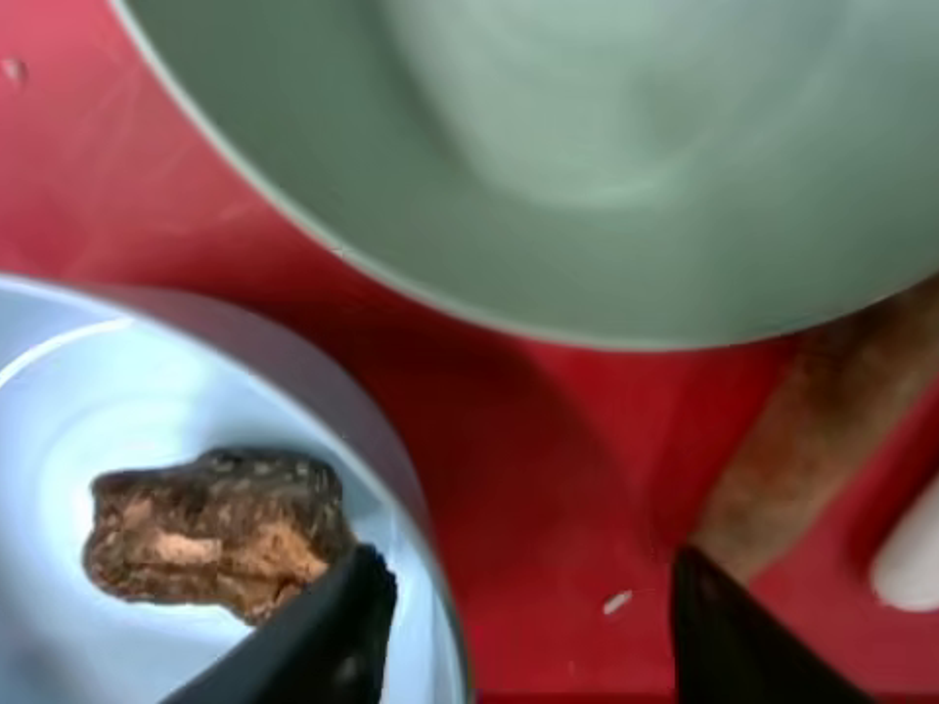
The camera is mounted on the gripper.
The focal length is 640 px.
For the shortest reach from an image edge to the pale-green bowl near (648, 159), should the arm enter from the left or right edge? Right.
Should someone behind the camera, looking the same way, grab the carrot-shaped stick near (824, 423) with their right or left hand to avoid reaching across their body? Right.
